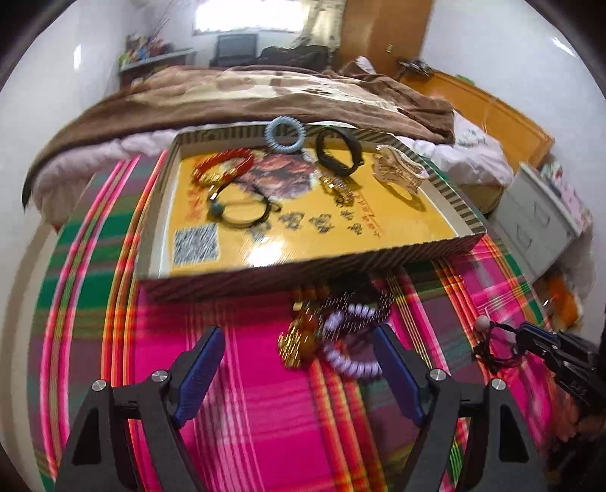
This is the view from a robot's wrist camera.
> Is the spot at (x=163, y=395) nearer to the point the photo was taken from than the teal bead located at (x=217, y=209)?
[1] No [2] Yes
2
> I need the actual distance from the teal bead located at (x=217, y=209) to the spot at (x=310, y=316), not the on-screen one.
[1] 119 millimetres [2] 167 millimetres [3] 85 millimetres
1
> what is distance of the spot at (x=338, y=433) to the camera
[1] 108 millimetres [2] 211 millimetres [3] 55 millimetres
1
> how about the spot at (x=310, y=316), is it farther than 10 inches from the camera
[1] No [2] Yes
1
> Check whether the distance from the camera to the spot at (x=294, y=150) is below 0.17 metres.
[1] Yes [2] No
2
